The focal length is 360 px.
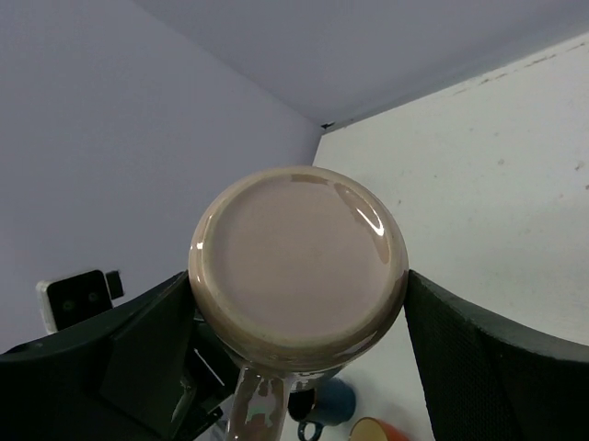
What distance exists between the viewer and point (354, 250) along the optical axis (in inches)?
5.15

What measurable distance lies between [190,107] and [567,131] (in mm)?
648

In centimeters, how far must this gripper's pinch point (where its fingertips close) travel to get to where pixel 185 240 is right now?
63.6

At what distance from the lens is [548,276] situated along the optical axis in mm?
365

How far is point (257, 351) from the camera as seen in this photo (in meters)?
0.12

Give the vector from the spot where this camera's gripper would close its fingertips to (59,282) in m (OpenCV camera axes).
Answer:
(-0.176, 0.023, 0.112)

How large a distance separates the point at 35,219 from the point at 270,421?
2.139ft

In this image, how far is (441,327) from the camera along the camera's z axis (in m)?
0.10

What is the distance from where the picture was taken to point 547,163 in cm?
41.0

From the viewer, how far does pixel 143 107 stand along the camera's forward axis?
0.70m

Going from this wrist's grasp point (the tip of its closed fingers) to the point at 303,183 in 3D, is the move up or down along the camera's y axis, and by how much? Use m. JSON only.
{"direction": "up", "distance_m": 0.034}

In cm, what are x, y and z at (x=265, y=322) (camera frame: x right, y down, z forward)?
(-1.2, 3.1, 11.7)

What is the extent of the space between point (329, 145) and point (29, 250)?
24.26 inches

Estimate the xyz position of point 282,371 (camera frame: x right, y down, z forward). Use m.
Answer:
(-0.006, 0.048, 0.118)

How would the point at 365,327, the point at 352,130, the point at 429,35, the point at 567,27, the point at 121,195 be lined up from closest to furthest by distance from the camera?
the point at 365,327
the point at 567,27
the point at 429,35
the point at 121,195
the point at 352,130

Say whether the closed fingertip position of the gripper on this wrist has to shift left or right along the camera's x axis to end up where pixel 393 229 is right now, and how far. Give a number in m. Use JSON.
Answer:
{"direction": "right", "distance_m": 0.036}

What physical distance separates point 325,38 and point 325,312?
0.62 m

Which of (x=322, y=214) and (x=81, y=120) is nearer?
(x=322, y=214)

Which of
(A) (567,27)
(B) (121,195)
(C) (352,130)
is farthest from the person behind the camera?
(C) (352,130)

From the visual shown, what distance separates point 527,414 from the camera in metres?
0.07

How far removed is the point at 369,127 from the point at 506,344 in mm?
704

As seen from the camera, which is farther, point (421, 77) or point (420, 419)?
point (421, 77)

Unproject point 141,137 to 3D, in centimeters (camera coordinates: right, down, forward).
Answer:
(-31.1, -17.2, 69.6)

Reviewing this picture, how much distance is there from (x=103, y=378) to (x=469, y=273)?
43.9 cm

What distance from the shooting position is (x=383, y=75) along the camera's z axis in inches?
26.38

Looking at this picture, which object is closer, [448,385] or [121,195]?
[448,385]

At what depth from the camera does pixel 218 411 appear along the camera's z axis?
0.26m
